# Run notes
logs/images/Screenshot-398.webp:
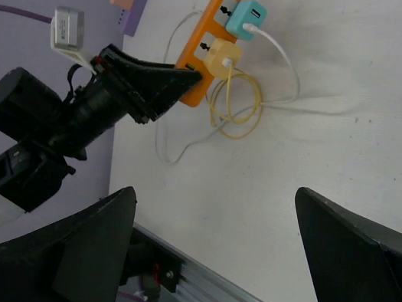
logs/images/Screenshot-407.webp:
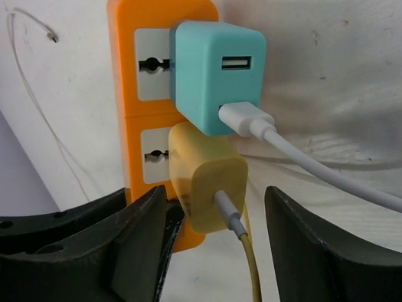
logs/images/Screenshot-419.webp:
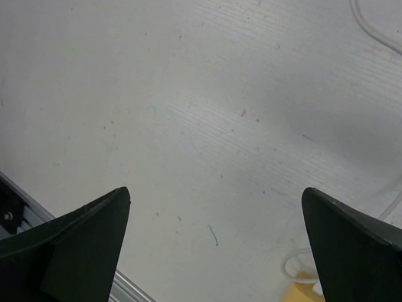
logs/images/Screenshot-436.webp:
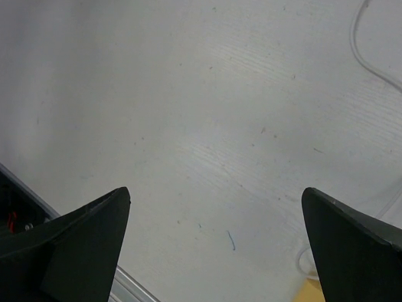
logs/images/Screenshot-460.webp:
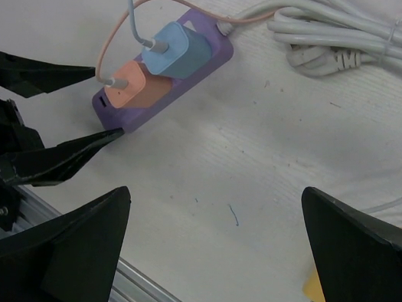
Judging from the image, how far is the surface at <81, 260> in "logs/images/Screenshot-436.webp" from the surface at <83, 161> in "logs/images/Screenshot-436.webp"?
I get 40.2 cm.

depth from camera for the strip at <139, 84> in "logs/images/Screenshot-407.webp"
Somewhere near 14.6 cm.

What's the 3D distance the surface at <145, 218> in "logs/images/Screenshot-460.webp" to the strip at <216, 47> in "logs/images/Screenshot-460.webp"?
Looks like 21.2 cm.

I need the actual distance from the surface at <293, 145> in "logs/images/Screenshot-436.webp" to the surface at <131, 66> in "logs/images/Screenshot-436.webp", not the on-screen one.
roughly 25.0 cm

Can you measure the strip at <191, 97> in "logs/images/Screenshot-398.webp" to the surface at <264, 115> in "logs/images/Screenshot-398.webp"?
roughly 11.2 cm

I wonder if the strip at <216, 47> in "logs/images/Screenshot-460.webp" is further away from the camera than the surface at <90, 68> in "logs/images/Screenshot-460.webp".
no

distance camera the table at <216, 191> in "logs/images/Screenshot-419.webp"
Depth: 31.0 cm.

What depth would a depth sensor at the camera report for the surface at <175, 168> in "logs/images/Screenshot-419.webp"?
33.1 cm or so.

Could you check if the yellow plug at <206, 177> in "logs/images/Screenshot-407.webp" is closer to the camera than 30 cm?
yes

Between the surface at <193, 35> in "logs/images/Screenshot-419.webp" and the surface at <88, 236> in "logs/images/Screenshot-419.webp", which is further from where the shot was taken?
The surface at <193, 35> in "logs/images/Screenshot-419.webp", I'd say.

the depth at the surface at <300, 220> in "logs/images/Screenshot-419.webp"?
Roughly 27.0 cm.

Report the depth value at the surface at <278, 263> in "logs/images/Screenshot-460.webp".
29.3 cm.

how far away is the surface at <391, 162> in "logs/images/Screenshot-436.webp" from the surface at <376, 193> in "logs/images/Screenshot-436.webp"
approx 3.2 cm

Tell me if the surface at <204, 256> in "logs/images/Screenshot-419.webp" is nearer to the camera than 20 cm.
no

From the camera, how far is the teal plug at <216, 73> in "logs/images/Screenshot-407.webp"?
Looks like 11.3 cm.

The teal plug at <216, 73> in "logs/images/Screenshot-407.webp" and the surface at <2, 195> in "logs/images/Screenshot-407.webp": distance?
~65.4 cm

